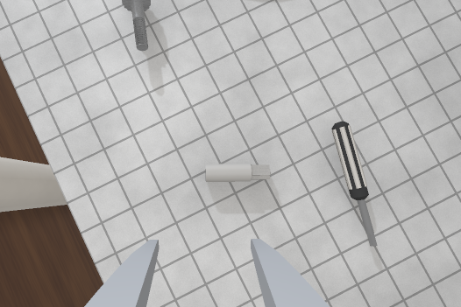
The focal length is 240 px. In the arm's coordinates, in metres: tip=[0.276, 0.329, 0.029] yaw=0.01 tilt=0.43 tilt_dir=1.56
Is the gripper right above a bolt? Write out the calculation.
Bolt: at (137, 1)
Spot straight below the gripper: (203, 228)
Gap right in the picture: about -0.052 m
Gap up in the picture: about 0.188 m
Picture right, in the arm's axes = (cos(yaw), sin(yaw)) = (cos(0.01), sin(0.01)) = (1.000, 0.010)
Picture up, in the arm's axes = (-sin(yaw), cos(yaw)) = (-0.010, 1.000)
Move = gap right * picture right + gap up * picture up = -0.052 * (1.000, 0.010) + 0.188 * (-0.010, 1.000) = (-0.054, 0.187) m
Target = tip + move = (0.276, 0.329) + (-0.054, 0.187) = (0.222, 0.516) m
Distance to move = sqrt((-0.054)^2 + 0.187^2) = 0.195 m
Lined up (within 0.02 m)? 0.195 >= 0.02, so no
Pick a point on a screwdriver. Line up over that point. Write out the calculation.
Screwdriver: at (353, 172)
Spot straight below the gripper: (203, 228)
Gap right in the picture: about 0.119 m
Gap up in the picture: about 0.044 m
Picture right, in the arm's axes = (cos(yaw), sin(yaw)) = (cos(0.01), sin(0.01)) = (1.000, 0.010)
Picture up, in the arm's axes = (-sin(yaw), cos(yaw)) = (-0.010, 1.000)
Move = gap right * picture right + gap up * picture up = 0.119 * (1.000, 0.010) + 0.044 * (-0.010, 1.000) = (0.119, 0.045) m
Target = tip + move = (0.276, 0.329) + (0.119, 0.045) = (0.395, 0.374) m
Distance to move = sqrt(0.119^2 + 0.045^2) = 0.127 m
Lined up already (within 0.02 m)? 0.127 >= 0.02, so no
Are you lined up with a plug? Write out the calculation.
Plug: at (236, 172)
Spot straight below the gripper: (203, 228)
Gap right in the picture: about 0.026 m
Gap up in the picture: about 0.045 m
Picture right, in the arm's axes = (cos(yaw), sin(yaw)) = (cos(0.01), sin(0.01)) = (1.000, 0.010)
Picture up, in the arm's axes = (-sin(yaw), cos(yaw)) = (-0.010, 1.000)
Move = gap right * picture right + gap up * picture up = 0.026 * (1.000, 0.010) + 0.045 * (-0.010, 1.000) = (0.026, 0.045) m
Target = tip + move = (0.276, 0.329) + (0.026, 0.045) = (0.302, 0.374) m
Distance to move = sqrt(0.026^2 + 0.045^2) = 0.052 m
Lined up (within 0.02 m)? 0.052 >= 0.02, so no
